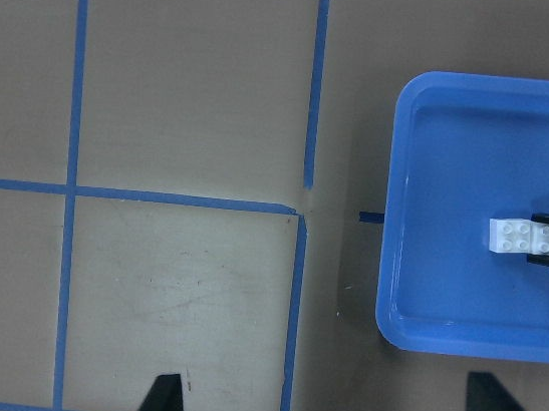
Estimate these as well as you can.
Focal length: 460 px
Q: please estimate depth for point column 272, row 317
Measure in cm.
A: 48.1 cm
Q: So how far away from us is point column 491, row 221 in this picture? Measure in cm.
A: 45.4 cm
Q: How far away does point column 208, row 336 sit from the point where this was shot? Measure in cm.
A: 48.7 cm
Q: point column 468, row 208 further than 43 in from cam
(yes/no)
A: No
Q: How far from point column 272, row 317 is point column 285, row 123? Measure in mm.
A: 199 mm
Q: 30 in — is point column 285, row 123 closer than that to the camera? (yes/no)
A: Yes
